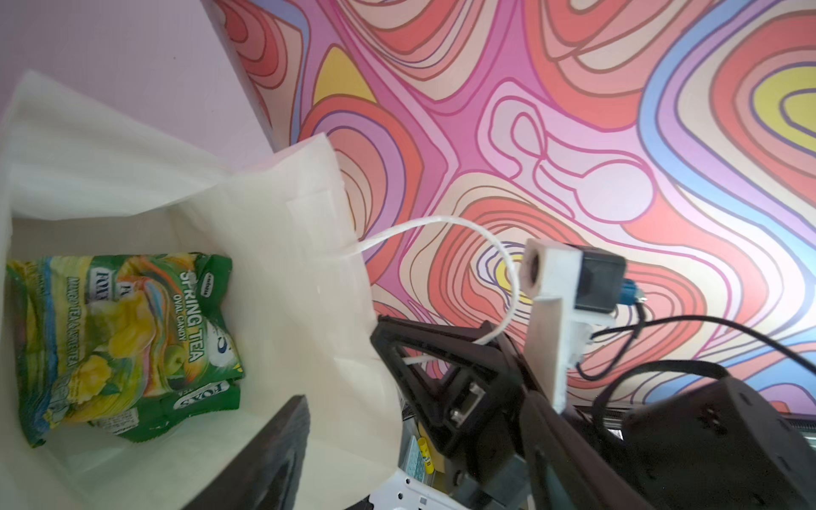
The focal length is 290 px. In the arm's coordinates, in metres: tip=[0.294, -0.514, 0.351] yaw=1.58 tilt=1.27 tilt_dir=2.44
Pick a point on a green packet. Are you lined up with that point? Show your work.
Green packet: at (126, 347)
Where the gripper would land if lowered straight down: (64, 388)
Offset right in the picture ≈ 0.022 m
Offset up in the picture ≈ 0.027 m
Picture right, in the arm's axes = (cos(yaw), sin(yaw)) = (cos(1.58), sin(1.58)) = (-0.009, 1.000)
Picture up, in the arm's axes = (-sin(yaw), cos(yaw)) = (-1.000, -0.009)
Move = offset right × picture right + offset up × picture up = 0.022 × (-0.009, 1.000) + 0.027 × (-1.000, -0.009) = (-0.027, 0.022) m
Goal = tip + move = (0.294, -0.514) + (-0.027, 0.022) = (0.267, -0.492) m
Length of the move = √((-0.027)² + 0.022²) = 0.035 m
Lined up (within 0.02 m)? 0.035 ≥ 0.02, so no
